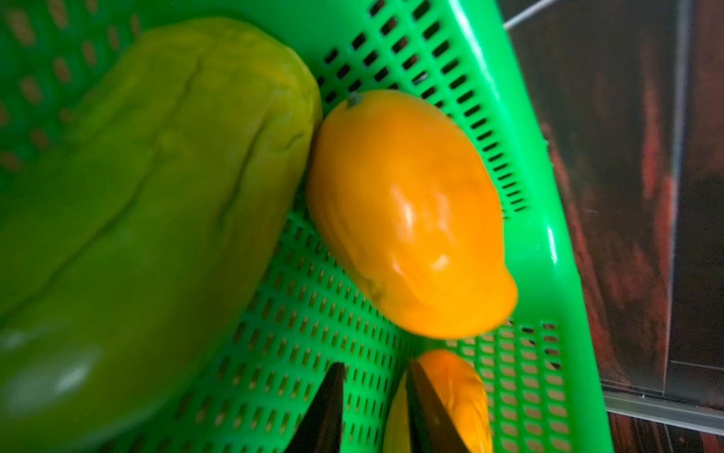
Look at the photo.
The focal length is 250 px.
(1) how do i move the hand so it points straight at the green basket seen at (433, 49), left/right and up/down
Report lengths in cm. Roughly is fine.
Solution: Shift it 2 centimeters right and 10 centimeters up.
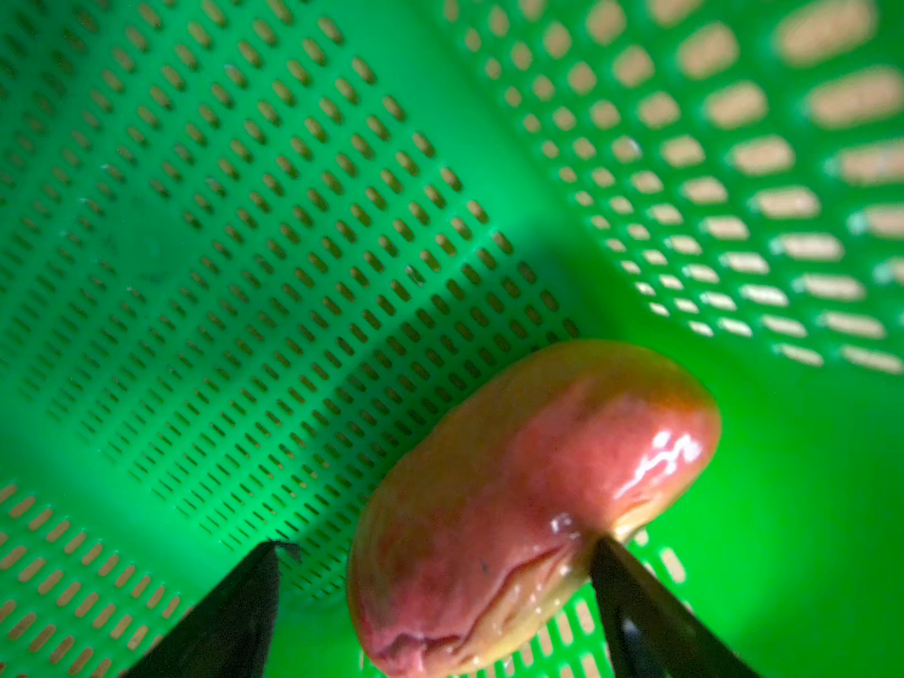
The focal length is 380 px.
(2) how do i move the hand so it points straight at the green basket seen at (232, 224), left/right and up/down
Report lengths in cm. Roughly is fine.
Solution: Shift it 6 centimeters left and 7 centimeters up.
